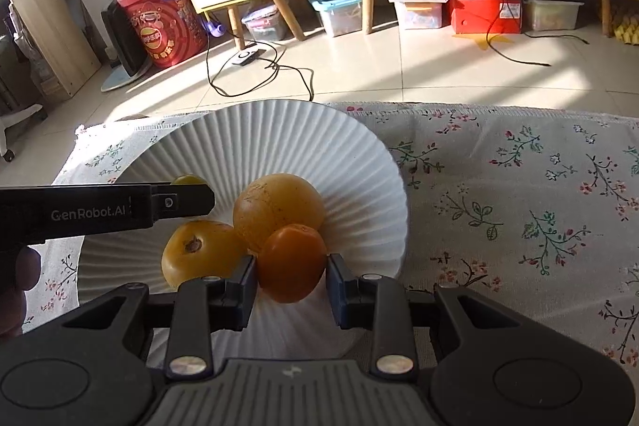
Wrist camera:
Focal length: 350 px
Is the orange fruit at (292, 260) small enough across to fit a 50 mm opening? Write 1 for yes and 0 for no.
=> 1
How far does the camera sit from the orange fruit at (292, 260)?
=> About 130 mm.
